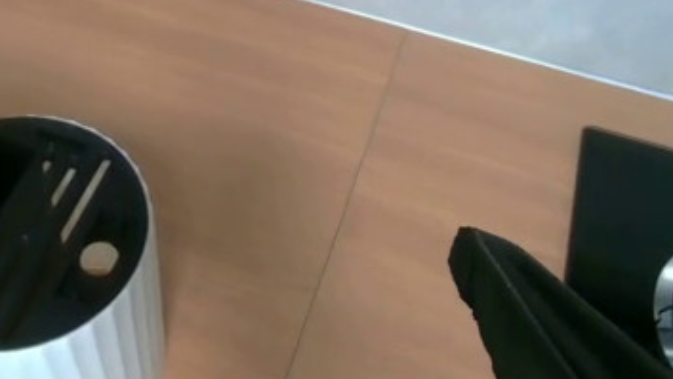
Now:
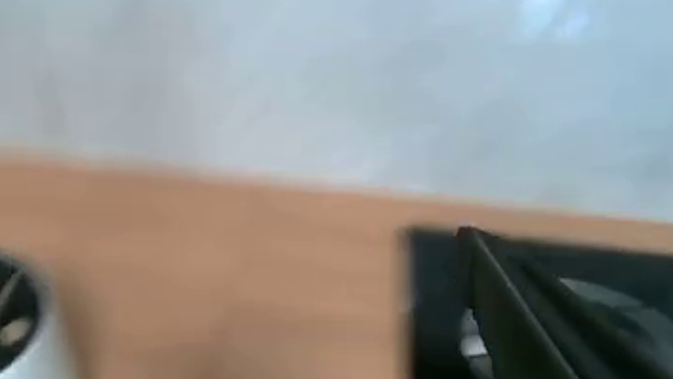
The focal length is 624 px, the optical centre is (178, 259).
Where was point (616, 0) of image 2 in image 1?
out of view
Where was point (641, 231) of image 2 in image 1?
out of view
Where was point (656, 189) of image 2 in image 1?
out of view
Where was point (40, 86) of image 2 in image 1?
out of view
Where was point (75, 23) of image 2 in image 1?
out of view
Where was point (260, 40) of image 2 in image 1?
out of view
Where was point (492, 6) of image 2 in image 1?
out of view
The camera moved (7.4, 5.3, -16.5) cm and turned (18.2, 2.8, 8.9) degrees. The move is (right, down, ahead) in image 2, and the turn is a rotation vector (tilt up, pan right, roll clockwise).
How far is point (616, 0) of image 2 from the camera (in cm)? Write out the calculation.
Same point in image 1: out of view, so can't triangulate
Depth ≈ 60.3 cm
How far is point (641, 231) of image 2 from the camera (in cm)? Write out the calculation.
Same point in image 1: out of view, so can't triangulate
Depth ≈ 72.4 cm
